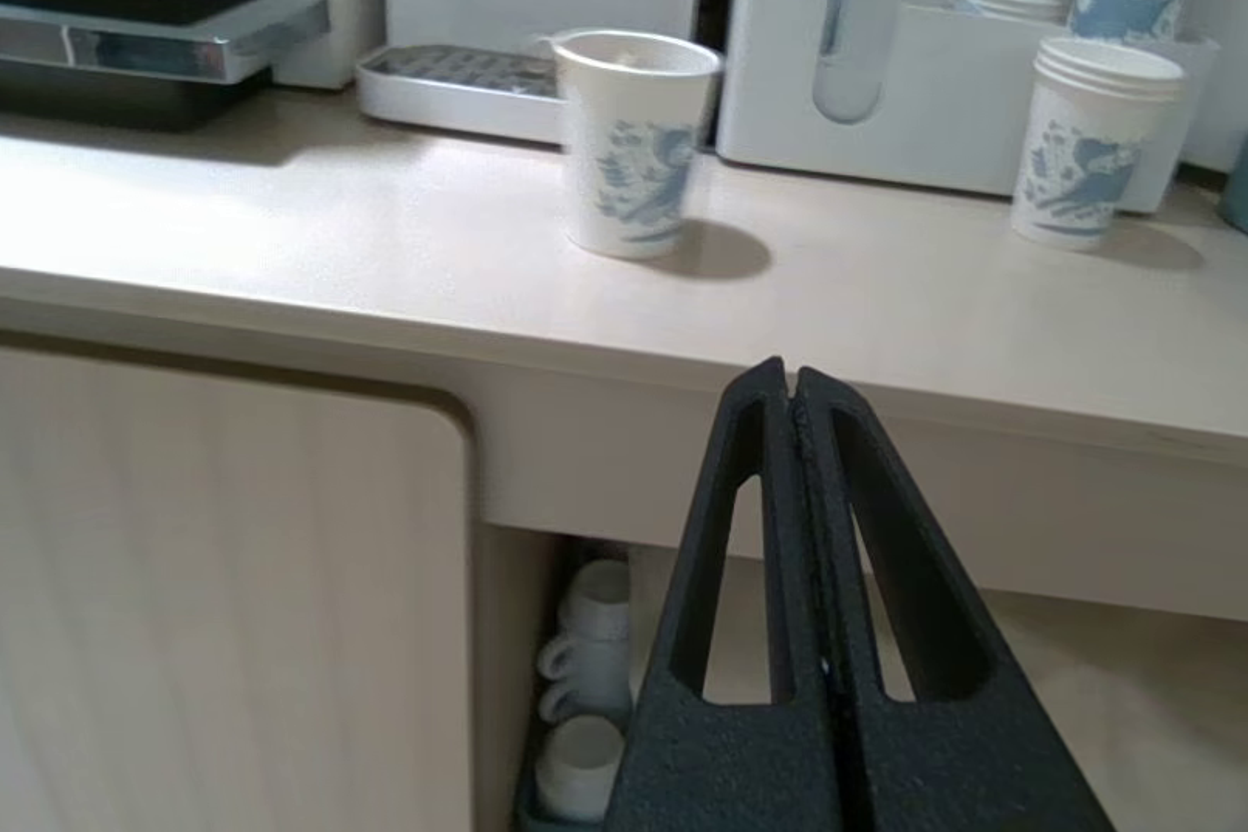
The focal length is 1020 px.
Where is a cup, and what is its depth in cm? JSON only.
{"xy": [637, 78], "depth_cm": 42.3}
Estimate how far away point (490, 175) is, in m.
0.55
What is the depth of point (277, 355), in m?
0.42
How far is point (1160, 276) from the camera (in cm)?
55.2
